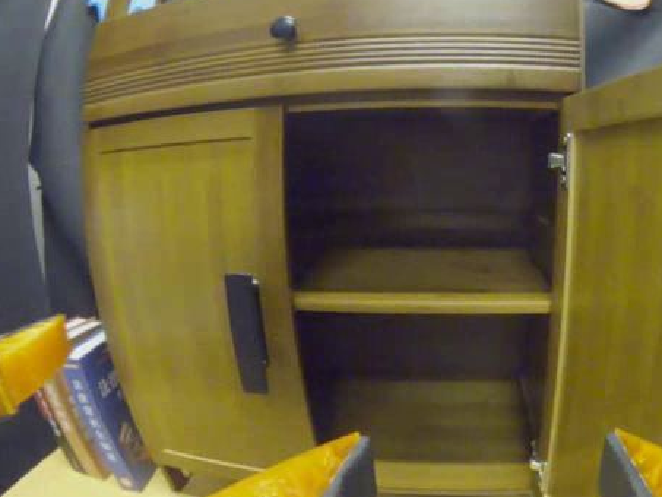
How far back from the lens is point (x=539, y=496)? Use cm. About 46.2 cm.
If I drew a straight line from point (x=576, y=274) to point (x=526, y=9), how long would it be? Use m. I get 0.293 m.
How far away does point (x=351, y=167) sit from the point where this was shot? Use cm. About 74.9 cm from the camera.
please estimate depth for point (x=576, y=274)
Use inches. Close to 14.5 in.
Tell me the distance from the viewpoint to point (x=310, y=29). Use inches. Point (x=310, y=29) sits about 16.6 in away.
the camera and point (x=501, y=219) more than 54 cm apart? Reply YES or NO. YES
